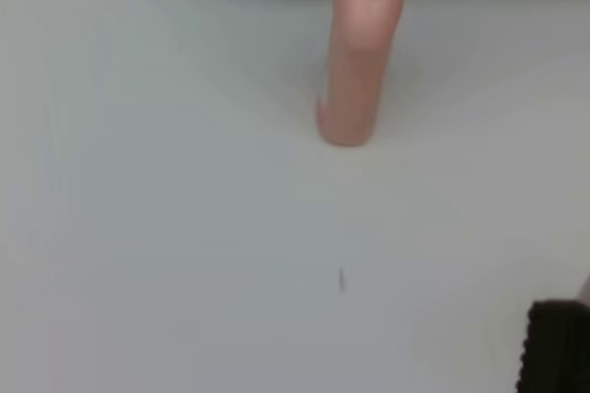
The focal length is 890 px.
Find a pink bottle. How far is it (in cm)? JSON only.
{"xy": [362, 46], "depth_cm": 41.1}
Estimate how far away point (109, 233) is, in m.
0.431
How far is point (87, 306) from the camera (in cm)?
40.5
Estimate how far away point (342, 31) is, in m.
0.412
